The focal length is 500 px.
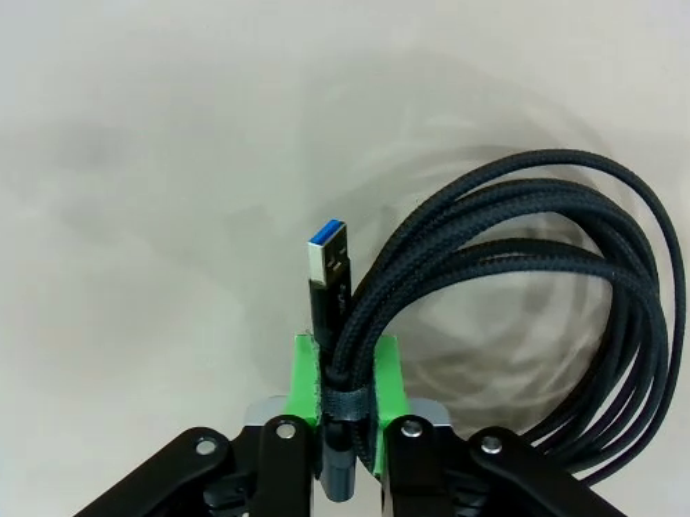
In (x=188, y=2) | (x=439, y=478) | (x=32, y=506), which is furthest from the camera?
(x=32, y=506)

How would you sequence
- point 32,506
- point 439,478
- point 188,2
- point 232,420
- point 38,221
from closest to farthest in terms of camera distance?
point 439,478 < point 188,2 < point 38,221 < point 232,420 < point 32,506

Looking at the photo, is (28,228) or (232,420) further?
(232,420)

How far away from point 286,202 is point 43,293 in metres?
0.107

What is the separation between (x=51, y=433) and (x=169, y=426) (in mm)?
68

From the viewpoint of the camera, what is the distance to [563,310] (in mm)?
167

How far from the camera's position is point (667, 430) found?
0.186 meters

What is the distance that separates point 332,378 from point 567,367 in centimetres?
9.7

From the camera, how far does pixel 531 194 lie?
12.7 cm

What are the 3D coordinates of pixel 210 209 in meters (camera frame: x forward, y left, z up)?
(0.160, 0.044, 0.016)

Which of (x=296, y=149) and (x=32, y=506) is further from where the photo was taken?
(x=32, y=506)

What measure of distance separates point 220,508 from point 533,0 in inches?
6.31

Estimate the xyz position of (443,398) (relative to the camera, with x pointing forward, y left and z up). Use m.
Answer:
(0.181, -0.037, -0.052)

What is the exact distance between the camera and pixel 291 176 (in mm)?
155

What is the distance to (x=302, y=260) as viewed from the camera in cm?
16.4

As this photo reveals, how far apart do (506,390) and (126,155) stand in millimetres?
159

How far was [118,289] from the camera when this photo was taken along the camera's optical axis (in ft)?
0.564

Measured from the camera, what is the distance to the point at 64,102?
14.8 centimetres

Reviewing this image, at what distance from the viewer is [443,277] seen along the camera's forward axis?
0.135 meters

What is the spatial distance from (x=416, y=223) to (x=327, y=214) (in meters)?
0.038

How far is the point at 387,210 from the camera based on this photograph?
0.157m

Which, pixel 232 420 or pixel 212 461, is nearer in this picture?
pixel 212 461

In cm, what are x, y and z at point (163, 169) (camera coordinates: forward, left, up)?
(15.6, 5.9, 2.9)
